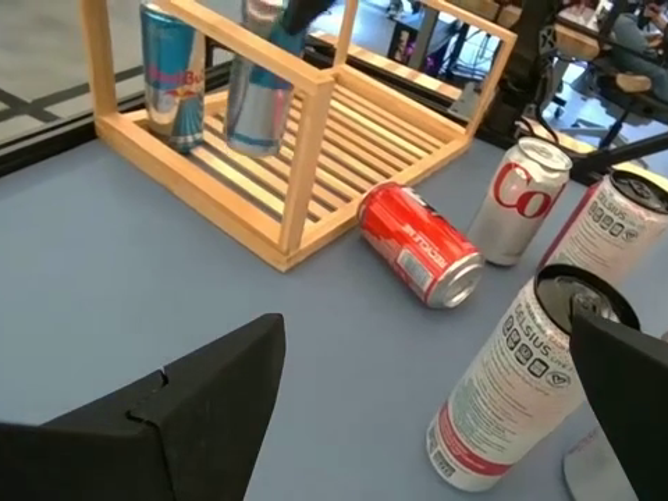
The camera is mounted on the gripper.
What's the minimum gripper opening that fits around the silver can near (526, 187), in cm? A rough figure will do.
6 cm.
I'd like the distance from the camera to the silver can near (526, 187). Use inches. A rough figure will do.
16 in.
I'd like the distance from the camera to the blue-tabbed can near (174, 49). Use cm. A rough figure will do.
37 cm.
